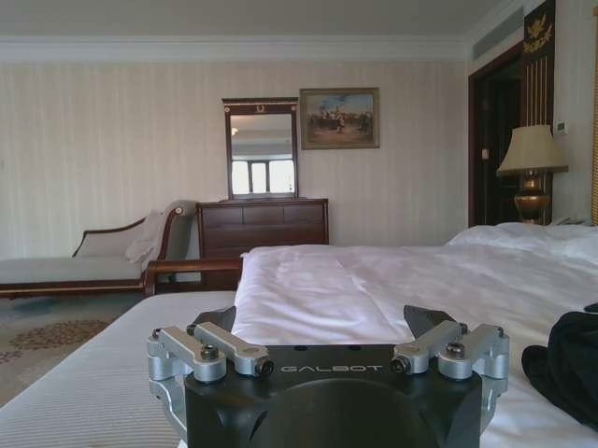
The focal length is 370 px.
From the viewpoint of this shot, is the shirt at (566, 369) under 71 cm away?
yes
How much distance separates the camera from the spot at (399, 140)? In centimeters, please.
379.7 cm
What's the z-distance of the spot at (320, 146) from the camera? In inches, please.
147.0 in
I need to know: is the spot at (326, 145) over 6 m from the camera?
no
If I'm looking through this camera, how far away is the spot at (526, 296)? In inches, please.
32.0 in
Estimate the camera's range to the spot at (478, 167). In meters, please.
3.729 m
